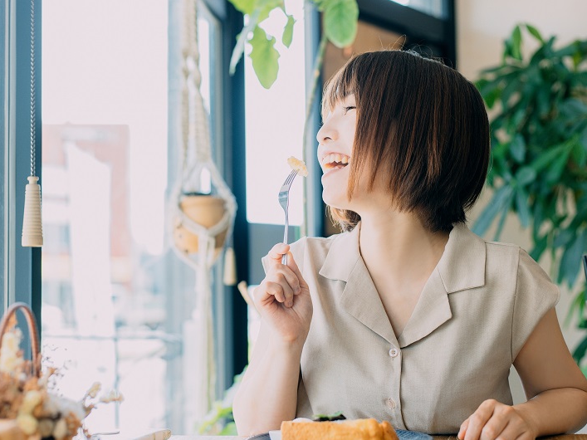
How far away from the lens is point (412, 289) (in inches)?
47.3

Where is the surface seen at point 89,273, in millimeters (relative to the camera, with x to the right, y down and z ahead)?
(-627, 164, 2002)

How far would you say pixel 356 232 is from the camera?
50.7 inches

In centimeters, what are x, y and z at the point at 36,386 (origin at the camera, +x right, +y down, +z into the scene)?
(-24, 16, 61)

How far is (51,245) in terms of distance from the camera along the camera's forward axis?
1846mm

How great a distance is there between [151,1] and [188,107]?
478mm

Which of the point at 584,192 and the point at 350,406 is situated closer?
the point at 350,406

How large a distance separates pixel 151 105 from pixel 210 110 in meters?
0.39

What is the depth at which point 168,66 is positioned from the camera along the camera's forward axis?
2420 mm

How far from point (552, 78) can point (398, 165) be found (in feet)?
7.56

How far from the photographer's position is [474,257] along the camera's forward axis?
120 cm

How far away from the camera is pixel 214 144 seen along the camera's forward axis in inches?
103

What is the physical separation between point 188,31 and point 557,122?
1806 millimetres

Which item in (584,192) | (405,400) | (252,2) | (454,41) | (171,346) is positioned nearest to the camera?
(405,400)

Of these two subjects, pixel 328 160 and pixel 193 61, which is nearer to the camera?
pixel 328 160

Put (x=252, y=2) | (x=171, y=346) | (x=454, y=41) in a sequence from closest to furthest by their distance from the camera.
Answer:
(x=252, y=2), (x=171, y=346), (x=454, y=41)

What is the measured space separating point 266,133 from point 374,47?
2.54 ft

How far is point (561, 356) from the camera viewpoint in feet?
3.75

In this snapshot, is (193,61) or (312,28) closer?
(193,61)

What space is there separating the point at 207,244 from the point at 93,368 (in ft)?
1.70

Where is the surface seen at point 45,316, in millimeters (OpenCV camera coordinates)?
(-671, 262, 1761)

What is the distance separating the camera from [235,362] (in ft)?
8.57

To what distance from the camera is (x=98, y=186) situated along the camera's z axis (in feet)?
6.79
